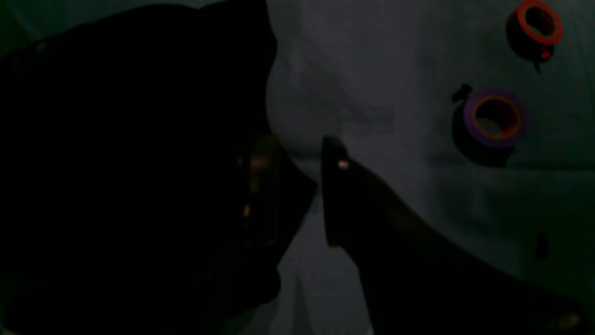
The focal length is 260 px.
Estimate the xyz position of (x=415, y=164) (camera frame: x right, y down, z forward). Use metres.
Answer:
(0.096, -0.002, 0.208)

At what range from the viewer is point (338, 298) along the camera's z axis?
0.621ft

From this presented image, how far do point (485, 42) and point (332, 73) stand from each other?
5.72 inches

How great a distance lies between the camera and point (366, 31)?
22.9cm

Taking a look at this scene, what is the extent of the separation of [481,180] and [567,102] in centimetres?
11.2

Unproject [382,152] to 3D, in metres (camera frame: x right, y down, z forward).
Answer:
(0.069, -0.013, 0.209)

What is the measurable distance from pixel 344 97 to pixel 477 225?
0.487 feet

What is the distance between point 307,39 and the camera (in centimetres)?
22.6

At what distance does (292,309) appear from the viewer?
18.7cm

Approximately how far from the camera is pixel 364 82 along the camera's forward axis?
0.220 m

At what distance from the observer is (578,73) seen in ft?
0.742

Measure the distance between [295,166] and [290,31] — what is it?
123mm

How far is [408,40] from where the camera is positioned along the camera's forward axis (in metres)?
0.228

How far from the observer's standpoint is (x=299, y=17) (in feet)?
0.755

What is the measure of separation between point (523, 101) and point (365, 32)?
0.494ft

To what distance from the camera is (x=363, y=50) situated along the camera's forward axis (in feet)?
0.741

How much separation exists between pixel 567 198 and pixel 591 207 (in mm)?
21

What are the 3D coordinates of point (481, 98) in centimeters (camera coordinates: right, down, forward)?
(14.7, -5.6, 20.4)
